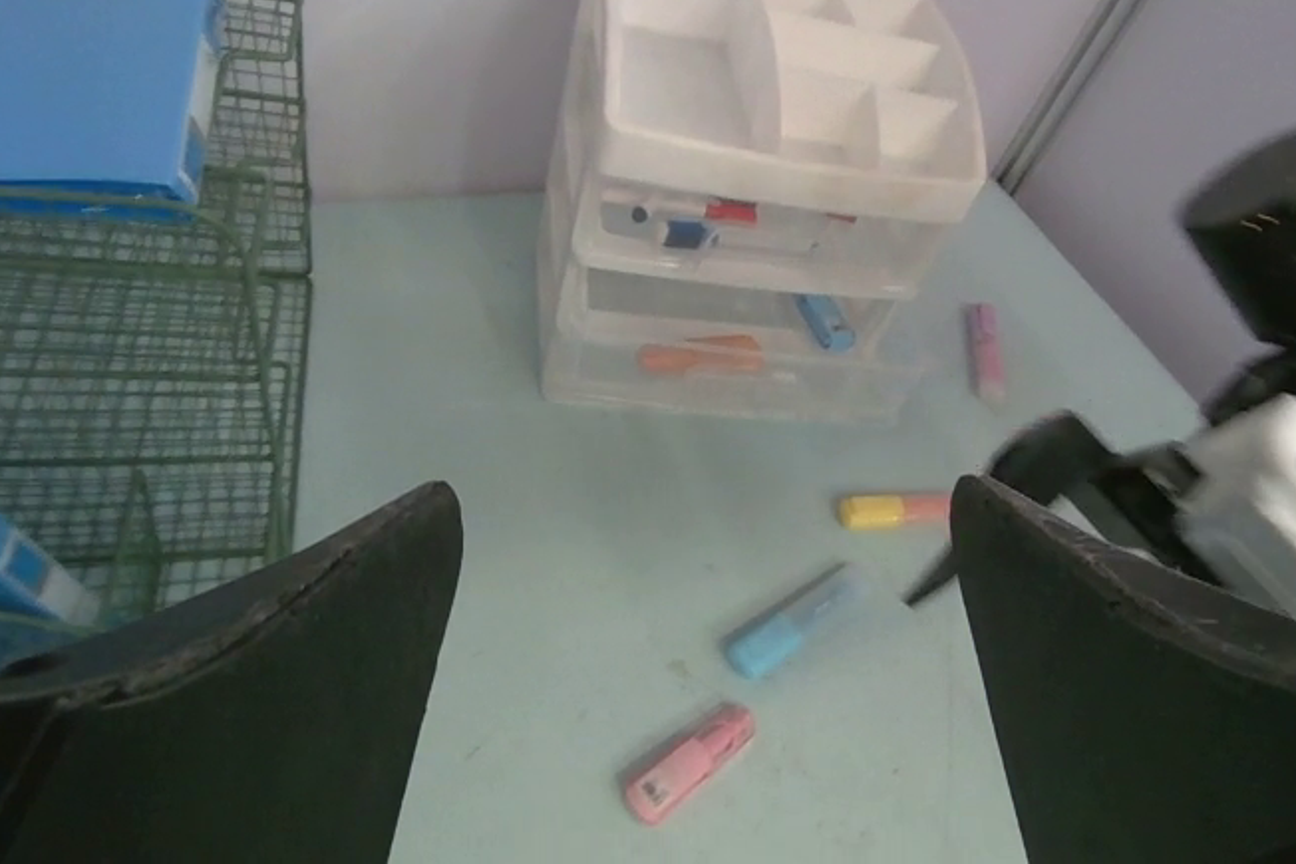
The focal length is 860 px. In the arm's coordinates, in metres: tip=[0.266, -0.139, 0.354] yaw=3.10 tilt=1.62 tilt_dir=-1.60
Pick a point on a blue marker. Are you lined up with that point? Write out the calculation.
Blue marker: pixel (760, 646)
Where the gripper would land if lowered straight down: below the picture
Gap right in the picture: about 0.125 m
Gap up in the picture: about 0.139 m
Picture right, in the arm's axes = (cos(yaw), sin(yaw)) = (cos(3.10), sin(3.10)) = (-0.999, 0.042)
Picture up, in the arm's axes = (-sin(yaw), cos(yaw)) = (-0.042, -0.999)
Move = gap right * picture right + gap up * picture up = 0.125 * (-0.999, 0.042) + 0.139 * (-0.042, -0.999) = (-0.131, -0.134) m
Target = tip + move = (0.266, -0.139) + (-0.131, -0.134) = (0.135, -0.273) m
Length of the move = sqrt((-0.131)^2 + (-0.134)^2) = 0.187 m
Lined up (within 0.02 m)? 0.187 >= 0.02, so no
